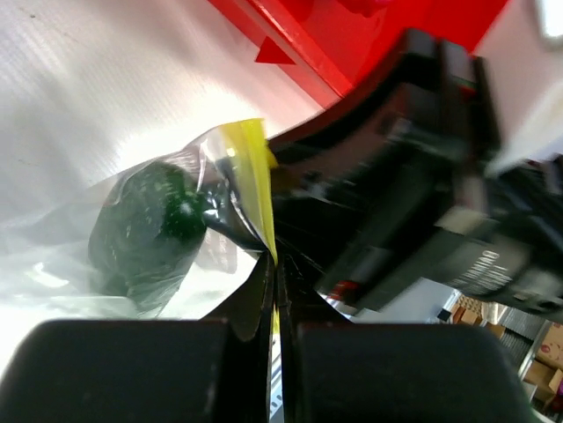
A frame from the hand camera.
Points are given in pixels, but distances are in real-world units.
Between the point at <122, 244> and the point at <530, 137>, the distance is 16 cm.
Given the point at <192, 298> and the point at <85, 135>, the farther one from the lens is the point at <192, 298>.
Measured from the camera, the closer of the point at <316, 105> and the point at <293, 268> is the point at <293, 268>.
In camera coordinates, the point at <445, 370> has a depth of 3 cm.
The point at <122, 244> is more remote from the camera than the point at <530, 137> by 8 cm.
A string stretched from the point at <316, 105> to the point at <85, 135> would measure 20 cm.
